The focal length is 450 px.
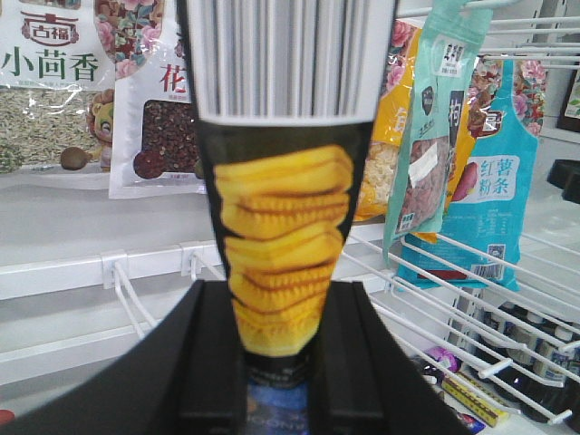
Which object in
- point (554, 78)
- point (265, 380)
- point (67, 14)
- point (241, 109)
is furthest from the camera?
point (554, 78)

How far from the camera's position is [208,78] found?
0.237 ft

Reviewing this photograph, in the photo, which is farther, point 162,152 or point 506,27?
point 506,27

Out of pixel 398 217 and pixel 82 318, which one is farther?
pixel 82 318

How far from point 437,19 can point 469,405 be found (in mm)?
840

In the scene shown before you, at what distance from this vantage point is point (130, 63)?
0.371 m

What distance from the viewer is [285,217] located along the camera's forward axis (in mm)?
78

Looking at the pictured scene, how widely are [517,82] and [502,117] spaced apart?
0.053 metres

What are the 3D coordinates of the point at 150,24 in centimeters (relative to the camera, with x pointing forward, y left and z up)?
(37.1, 10.6, 14.6)

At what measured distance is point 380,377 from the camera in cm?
8.0

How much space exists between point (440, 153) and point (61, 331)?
1.421 feet

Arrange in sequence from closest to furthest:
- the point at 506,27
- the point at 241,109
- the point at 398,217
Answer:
the point at 241,109 < the point at 398,217 < the point at 506,27

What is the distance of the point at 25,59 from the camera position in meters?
0.358

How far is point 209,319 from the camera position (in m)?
0.095

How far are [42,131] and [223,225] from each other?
1.152 feet

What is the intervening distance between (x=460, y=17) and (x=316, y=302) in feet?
0.977

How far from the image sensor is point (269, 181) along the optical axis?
7.5 centimetres

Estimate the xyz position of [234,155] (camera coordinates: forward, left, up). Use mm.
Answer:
(74, 8, 8)

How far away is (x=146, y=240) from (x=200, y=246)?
0.064 m

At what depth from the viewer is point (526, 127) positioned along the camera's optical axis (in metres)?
0.677

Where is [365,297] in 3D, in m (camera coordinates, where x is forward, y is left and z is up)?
(0.104, -0.020, -0.022)

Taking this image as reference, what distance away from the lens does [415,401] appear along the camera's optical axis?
73 mm

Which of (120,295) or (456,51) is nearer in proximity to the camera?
(456,51)
